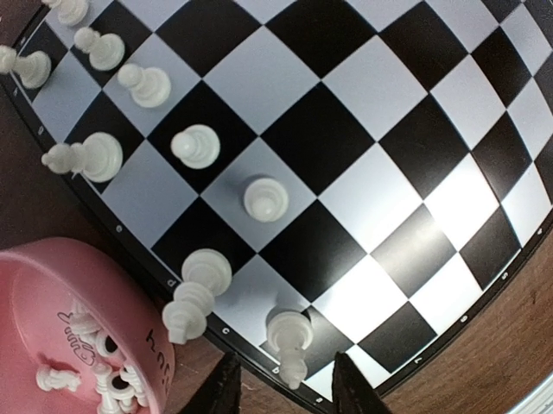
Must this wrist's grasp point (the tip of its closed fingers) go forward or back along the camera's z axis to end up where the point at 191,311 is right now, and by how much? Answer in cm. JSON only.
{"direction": "back", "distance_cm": 1.9}

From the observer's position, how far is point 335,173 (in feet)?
0.35

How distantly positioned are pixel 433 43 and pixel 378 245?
90mm

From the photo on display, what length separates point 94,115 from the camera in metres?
0.10

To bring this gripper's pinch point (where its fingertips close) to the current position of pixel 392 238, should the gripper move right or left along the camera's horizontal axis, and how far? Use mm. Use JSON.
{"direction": "right", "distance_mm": 43}

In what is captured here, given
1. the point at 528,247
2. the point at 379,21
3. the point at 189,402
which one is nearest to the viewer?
the point at 189,402

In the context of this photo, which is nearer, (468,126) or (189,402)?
(189,402)

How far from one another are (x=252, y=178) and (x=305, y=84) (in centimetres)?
4.1

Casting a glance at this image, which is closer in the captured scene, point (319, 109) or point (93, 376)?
point (319, 109)

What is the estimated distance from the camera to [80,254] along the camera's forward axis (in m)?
0.11

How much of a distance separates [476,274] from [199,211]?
0.427 ft

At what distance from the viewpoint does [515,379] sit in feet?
0.52

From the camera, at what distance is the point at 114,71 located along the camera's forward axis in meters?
0.10

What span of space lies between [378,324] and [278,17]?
0.14 m

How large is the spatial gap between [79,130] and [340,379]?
0.14m

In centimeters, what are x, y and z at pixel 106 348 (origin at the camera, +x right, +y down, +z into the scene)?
(-8.6, 6.5, 11.3)

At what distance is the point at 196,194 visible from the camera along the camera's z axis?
0.11 meters

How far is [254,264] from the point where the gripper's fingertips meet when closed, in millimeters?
41

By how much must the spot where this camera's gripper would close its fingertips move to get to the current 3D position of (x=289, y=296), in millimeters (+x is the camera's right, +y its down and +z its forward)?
(1, -20, 23)

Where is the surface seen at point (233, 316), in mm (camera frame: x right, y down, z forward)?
(-22, 43, 117)

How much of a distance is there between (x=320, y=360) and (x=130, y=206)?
10.8 centimetres

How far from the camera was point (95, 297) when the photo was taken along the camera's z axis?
95 mm

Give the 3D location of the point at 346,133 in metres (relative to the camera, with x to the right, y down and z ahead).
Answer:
(0.023, -0.031, 0.104)

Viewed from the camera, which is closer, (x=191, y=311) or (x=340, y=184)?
(x=191, y=311)

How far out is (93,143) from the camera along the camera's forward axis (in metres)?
0.09

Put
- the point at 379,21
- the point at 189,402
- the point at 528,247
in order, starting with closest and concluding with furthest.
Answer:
the point at 189,402 < the point at 379,21 < the point at 528,247

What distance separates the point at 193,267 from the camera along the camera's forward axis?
0.333 ft
